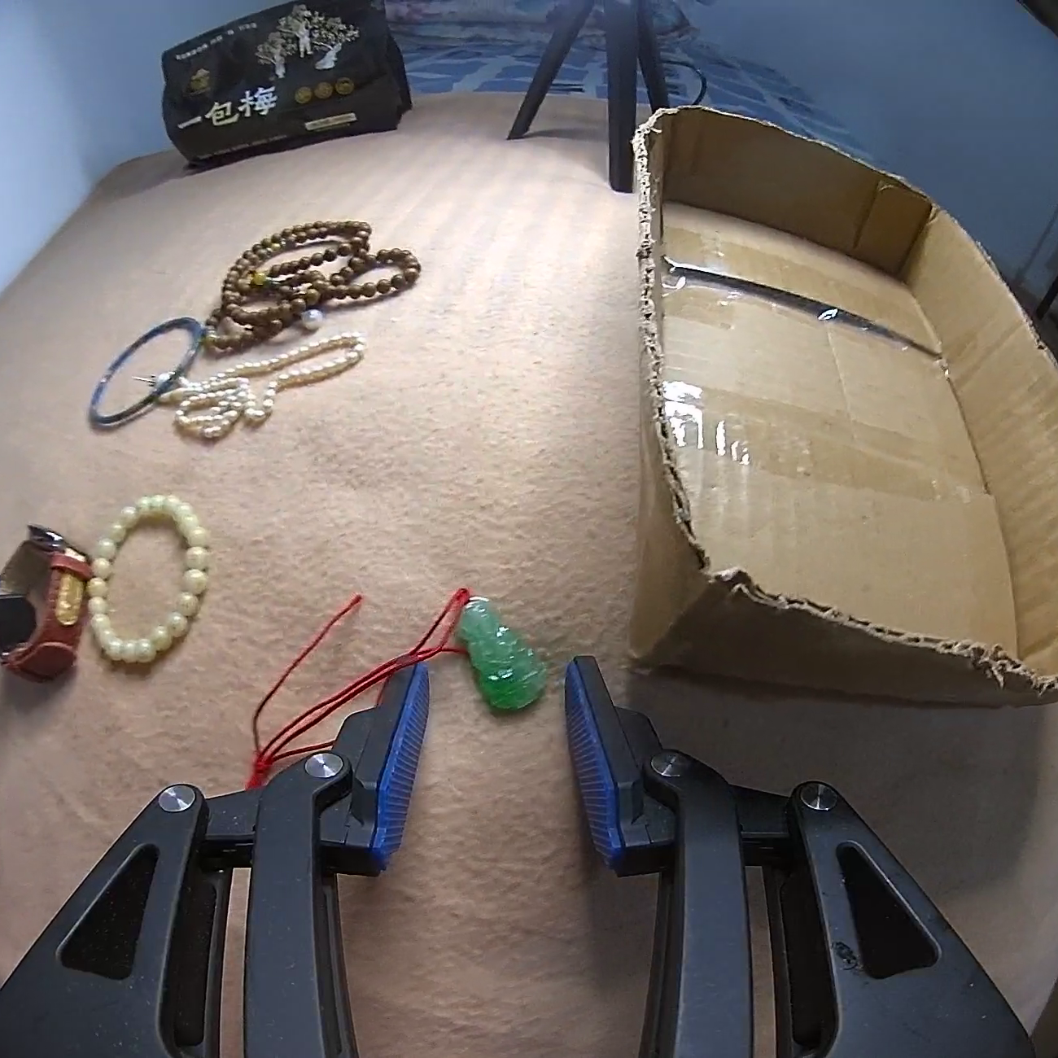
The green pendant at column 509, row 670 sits 12.1 cm from the camera.
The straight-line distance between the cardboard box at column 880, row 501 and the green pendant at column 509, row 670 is 13.2 cm.
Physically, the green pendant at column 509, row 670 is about 2.8 cm in length.
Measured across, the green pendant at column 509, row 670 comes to 1.4 cm.
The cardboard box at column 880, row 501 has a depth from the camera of 13.0 cm.
